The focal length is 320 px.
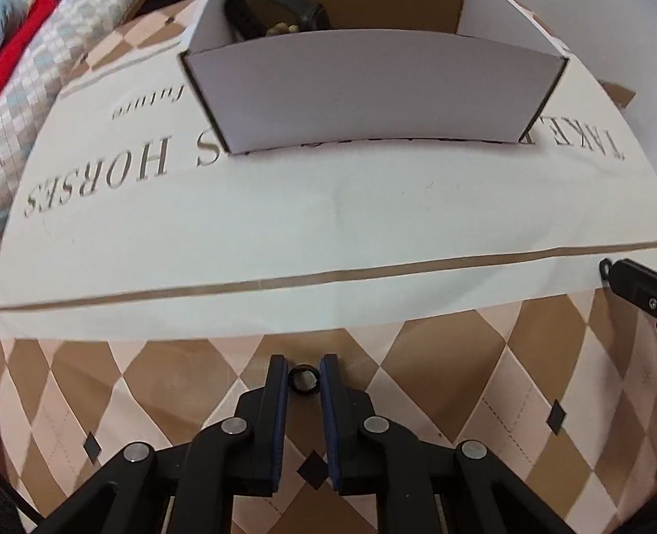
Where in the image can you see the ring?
[303, 381]

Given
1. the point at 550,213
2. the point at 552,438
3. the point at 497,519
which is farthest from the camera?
the point at 550,213

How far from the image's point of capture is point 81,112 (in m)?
0.193

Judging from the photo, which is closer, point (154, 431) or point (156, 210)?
point (154, 431)

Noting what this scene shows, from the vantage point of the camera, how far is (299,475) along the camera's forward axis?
11.2 cm

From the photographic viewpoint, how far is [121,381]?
0.125 m

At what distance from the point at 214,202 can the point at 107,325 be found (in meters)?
0.087

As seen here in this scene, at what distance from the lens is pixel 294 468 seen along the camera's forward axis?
11.3cm

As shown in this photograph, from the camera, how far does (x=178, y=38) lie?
0.215 metres

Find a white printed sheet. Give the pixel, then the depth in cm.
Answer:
(299,219), 14.9 cm

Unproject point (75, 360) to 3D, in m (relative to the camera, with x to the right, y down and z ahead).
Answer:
(-0.137, 0.050, 0.128)

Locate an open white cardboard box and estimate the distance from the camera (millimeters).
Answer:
[367, 89], 128 millimeters

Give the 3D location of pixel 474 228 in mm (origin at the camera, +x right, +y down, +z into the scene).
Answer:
(73, -20, 146)

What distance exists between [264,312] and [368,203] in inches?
2.77

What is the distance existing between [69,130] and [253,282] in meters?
0.228

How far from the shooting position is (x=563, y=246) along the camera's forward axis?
14.3 centimetres

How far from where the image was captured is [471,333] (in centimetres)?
13.0

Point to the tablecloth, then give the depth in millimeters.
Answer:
(455, 385), 124 millimeters

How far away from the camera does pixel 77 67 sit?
0.227 meters

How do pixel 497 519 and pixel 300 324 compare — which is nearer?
pixel 497 519

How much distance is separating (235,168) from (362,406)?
5.19 inches
